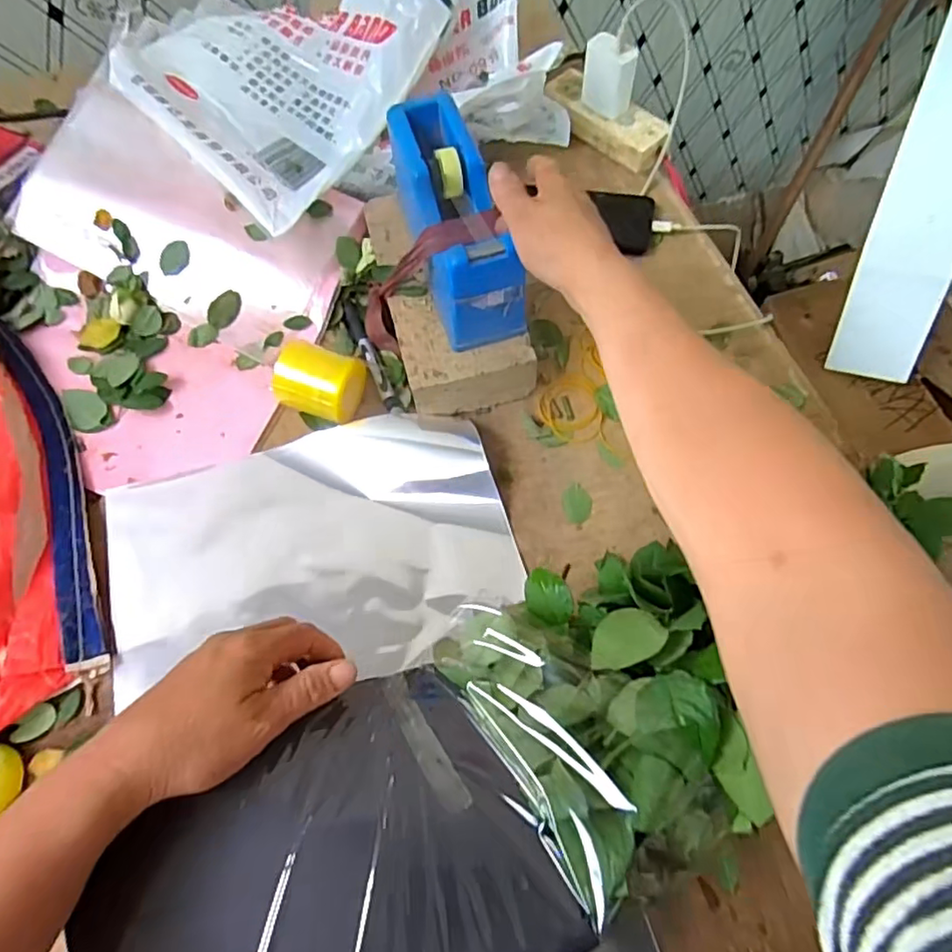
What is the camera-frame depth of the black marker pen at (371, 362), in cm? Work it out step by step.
Edges: (344, 300), (397, 413)
True size across the line of sight ≈ 11.8 cm
Size in the image = √((397 − 344)² + (413 − 300)²) = 125 px
Focal length ≈ 590 px
Distance = focal length × true size ÷ size in the image = 590 × 11.8 ÷ 125 = 55.7 cm
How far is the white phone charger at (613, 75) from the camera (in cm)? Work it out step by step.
Edges: (615, 35), (600, 117)
True size across the line of sight ≈ 8.8 cm
Size in the image = √((615 − 600)² + (117 − 35)²) = 83 px
Distance = focal length × true size ÷ size in the image = 590 × 8.8 ÷ 83 = 62.6 cm
